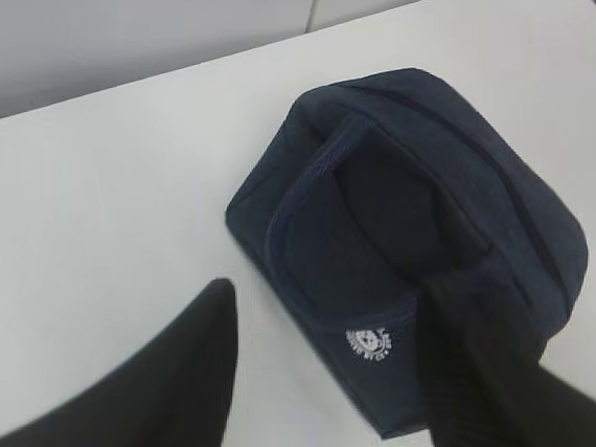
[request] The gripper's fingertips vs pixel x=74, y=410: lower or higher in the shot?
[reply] In the shot, the gripper's fingertips appear higher than pixel x=74, y=410.
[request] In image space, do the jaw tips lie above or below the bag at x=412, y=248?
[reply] The jaw tips appear below the bag at x=412, y=248 in the image.
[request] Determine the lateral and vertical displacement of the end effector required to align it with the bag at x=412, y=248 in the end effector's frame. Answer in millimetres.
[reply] Move the gripper 53 millimetres to the right and 76 millimetres down.
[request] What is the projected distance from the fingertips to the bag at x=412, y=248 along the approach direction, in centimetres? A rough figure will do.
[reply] 17 centimetres from the fingertips.
